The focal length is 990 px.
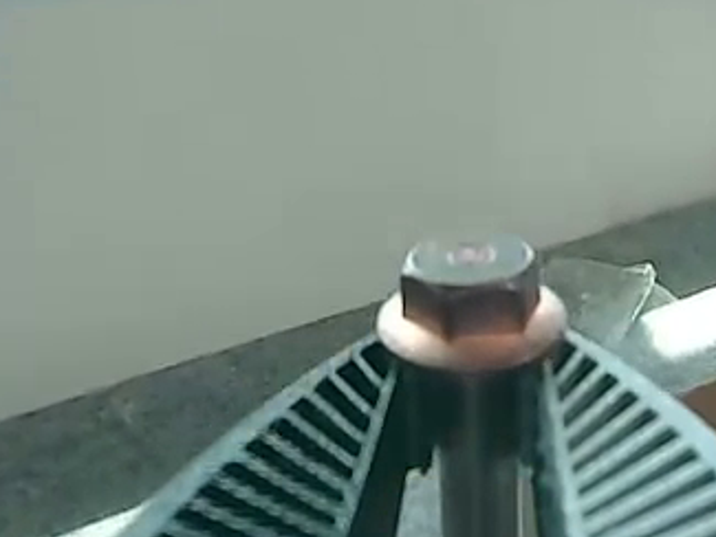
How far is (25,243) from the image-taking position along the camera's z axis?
0.489 metres

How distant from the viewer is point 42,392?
523 mm

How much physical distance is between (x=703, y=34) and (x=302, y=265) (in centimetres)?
30.2

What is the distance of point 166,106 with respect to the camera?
1.602ft

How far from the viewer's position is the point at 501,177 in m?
0.593

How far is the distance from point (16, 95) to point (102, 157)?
4.7 centimetres

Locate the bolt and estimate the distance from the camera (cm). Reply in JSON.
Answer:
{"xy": [470, 289], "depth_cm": 10.2}

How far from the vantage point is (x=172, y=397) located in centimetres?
52.2

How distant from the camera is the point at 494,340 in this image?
0.106m

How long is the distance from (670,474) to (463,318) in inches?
1.03

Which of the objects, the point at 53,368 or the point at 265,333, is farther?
the point at 265,333

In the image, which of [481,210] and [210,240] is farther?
[481,210]

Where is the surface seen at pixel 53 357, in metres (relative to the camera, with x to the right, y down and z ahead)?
(-0.147, 0.042, 0.518)

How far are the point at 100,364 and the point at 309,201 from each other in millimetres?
132

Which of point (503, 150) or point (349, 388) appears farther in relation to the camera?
point (503, 150)

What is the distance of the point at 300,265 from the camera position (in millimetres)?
558

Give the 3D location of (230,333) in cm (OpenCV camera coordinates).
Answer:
(-6.8, 3.4, 55.6)

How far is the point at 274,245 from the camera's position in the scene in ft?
1.791
